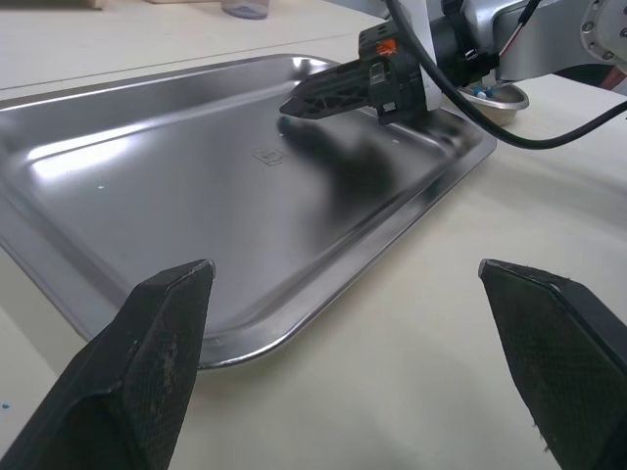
Q: What depth does the camera see pixel (x=272, y=157) at (inches)? Leave out the unit.
A: 10.0
Q: What depth does the camera see pixel (x=110, y=72) at (inches)? Leave out the unit.
A: 13.0
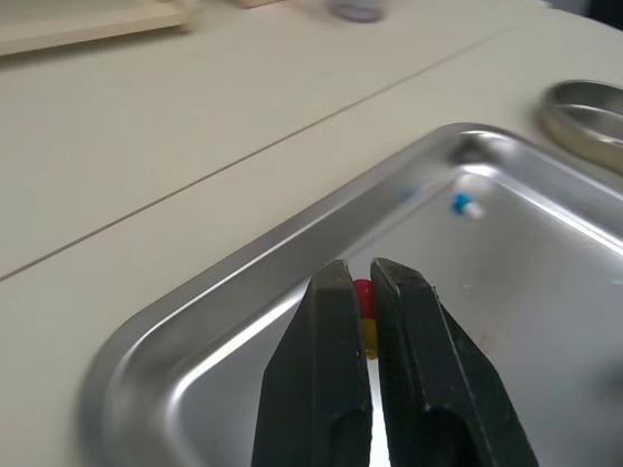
Q: What depth does the camera see pixel (x=543, y=232) at (inches)? Leave out the unit.
A: 10.7
Q: What depth does the camera see pixel (x=320, y=13) at (inches)? Leave out the unit.
A: 19.5
